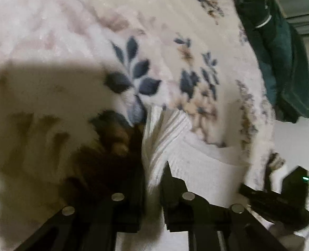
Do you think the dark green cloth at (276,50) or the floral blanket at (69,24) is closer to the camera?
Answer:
floral blanket
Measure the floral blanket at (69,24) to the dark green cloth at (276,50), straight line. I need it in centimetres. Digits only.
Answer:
77.9
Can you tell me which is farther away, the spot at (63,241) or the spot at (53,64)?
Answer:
spot at (53,64)
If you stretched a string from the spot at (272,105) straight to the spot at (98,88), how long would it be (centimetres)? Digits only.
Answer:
100.2
